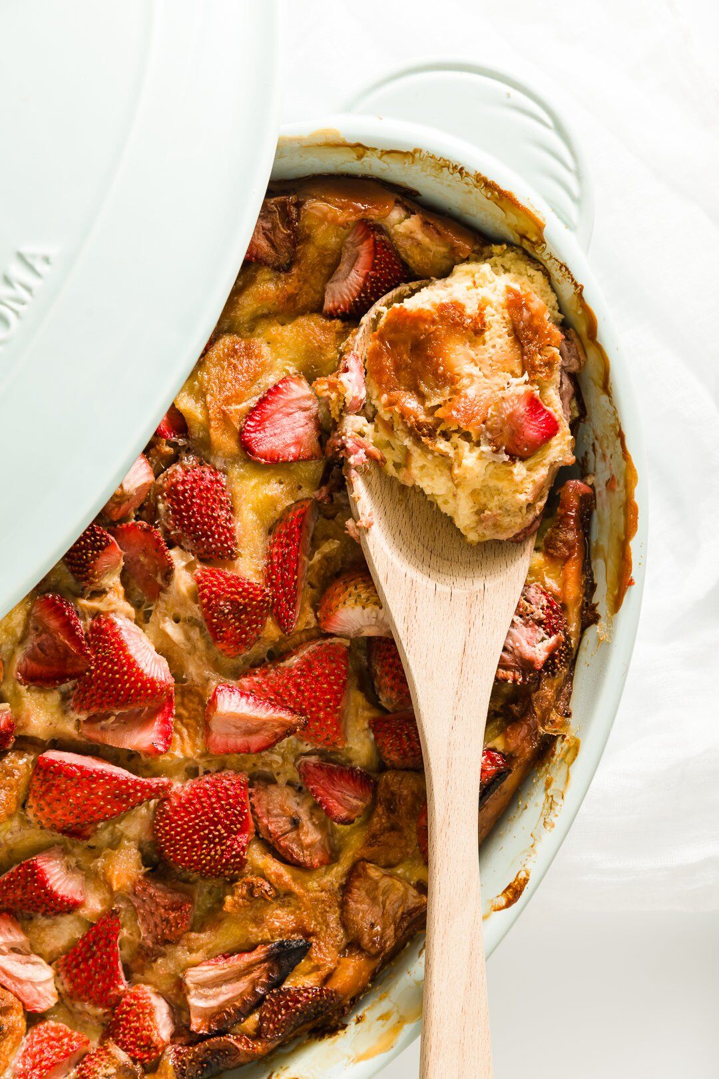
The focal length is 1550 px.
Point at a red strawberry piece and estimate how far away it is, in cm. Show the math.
Location: (84, 792)
Edge pixels: (28, 794), (170, 789)
Span in pixels = √((170 − 28)² + (794 − 789)²) = 142 px
True span ≈ 4.0 cm
Depth = focal length × true span / span in pixels = 1550 × 4.0 / 142 = 43.7 cm
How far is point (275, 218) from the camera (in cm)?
45.3
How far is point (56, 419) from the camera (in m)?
0.34
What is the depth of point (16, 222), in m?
0.34
